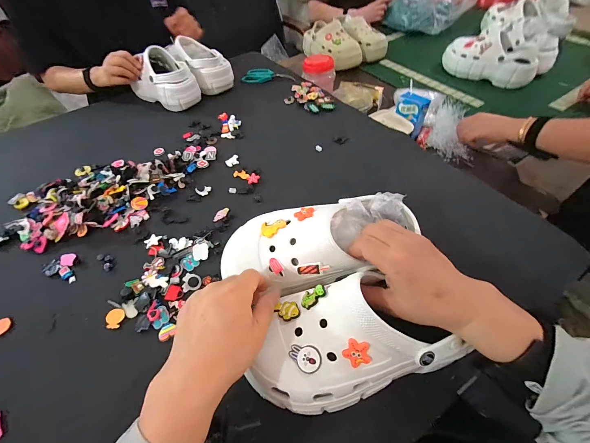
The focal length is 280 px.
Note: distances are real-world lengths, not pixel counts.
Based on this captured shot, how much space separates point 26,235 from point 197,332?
1.395ft

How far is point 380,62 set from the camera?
1064 millimetres

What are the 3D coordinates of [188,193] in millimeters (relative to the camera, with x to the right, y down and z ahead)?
(-201, -52, 513)

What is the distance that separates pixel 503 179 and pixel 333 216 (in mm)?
601

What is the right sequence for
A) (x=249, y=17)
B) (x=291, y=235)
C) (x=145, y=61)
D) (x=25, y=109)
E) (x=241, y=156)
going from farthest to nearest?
(x=249, y=17)
(x=25, y=109)
(x=145, y=61)
(x=241, y=156)
(x=291, y=235)

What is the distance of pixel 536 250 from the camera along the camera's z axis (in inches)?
20.24

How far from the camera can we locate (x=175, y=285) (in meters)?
0.398

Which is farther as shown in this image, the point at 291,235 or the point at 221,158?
the point at 221,158

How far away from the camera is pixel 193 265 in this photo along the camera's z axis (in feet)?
1.385

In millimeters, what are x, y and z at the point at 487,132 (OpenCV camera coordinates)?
(458, -214, 697)

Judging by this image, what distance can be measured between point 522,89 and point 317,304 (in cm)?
104.5

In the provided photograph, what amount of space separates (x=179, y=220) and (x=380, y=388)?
1.242ft

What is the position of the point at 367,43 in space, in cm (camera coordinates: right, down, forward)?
(26.1, -65.3, 103.2)

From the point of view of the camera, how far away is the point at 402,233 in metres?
0.303

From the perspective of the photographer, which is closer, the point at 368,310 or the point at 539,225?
the point at 368,310

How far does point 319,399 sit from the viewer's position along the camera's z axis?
26.9 centimetres

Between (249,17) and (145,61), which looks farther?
(249,17)

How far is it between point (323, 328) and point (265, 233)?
0.406ft

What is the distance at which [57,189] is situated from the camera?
499 mm

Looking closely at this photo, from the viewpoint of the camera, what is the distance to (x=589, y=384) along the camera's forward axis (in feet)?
0.753

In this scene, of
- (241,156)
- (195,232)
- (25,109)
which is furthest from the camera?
(25,109)

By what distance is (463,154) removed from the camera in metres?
0.730

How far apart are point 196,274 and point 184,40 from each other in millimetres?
640
